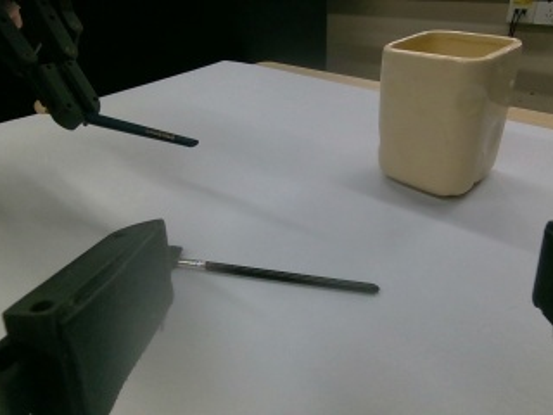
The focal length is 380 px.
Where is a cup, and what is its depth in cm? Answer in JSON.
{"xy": [446, 109], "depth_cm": 25.6}
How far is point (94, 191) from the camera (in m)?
0.345
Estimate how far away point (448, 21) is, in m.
1.416
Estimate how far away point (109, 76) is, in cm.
87.0
